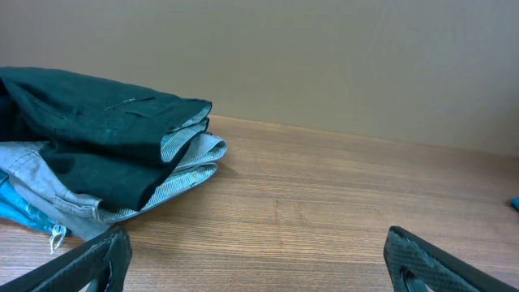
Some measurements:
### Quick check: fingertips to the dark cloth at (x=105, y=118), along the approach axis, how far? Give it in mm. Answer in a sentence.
Projected onto the approach axis, the distance from the fingertips to the dark cloth at (x=105, y=118) comes to 189 mm.

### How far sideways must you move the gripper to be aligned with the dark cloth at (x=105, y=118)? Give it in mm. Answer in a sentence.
The lateral shift required before the jaws line up with the dark cloth at (x=105, y=118) is 163 mm left.

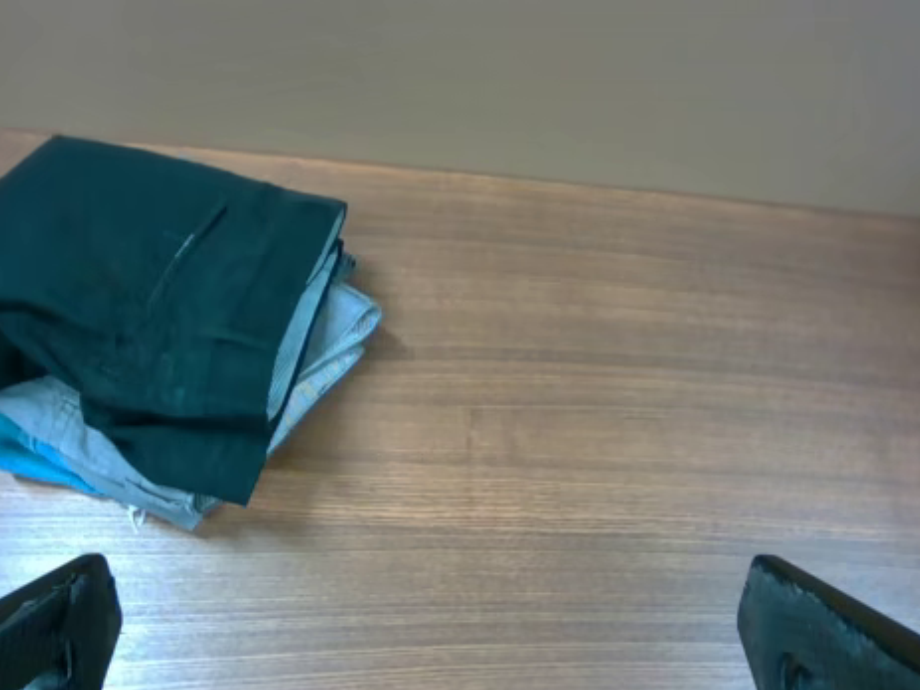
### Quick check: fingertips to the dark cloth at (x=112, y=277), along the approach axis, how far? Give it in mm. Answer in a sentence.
Projected onto the approach axis, the distance from the fingertips to the dark cloth at (x=112, y=277) comes to 341 mm.

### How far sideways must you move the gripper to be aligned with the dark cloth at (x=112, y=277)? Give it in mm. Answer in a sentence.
The lateral shift required before the jaws line up with the dark cloth at (x=112, y=277) is 217 mm left.

